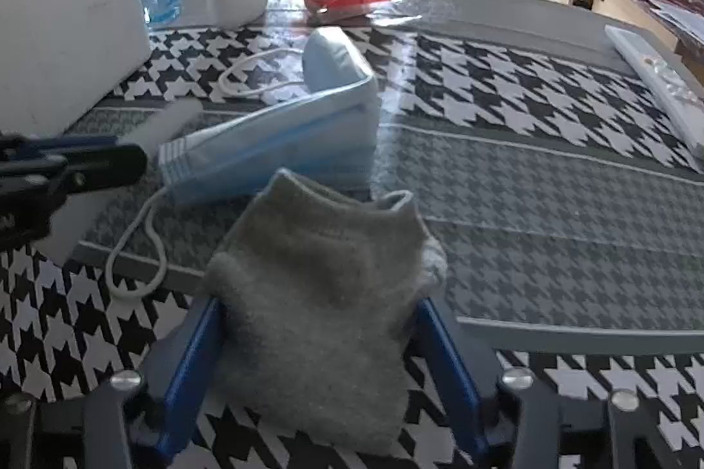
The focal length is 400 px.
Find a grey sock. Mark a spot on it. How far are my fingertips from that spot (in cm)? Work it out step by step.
Where the fingertips would meet: pixel (323, 310), depth ≈ 12.9 cm
Grey sock: pixel (326, 310), depth ≈ 11.9 cm
Ahead = object depth − fingertip depth = 11.9 − 12.9 = -1.0 cm
Right of the fingertips ≈ 0.1 cm
Down from the fingertips ≈ -0.3 cm
Straight-line distance = √(ahead² + right² + down²) = √((-1.0)² + 0.1² + (-0.3)²) = 1.0 cm
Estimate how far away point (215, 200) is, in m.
0.17
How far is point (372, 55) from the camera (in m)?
0.26
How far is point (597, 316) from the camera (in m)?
0.12
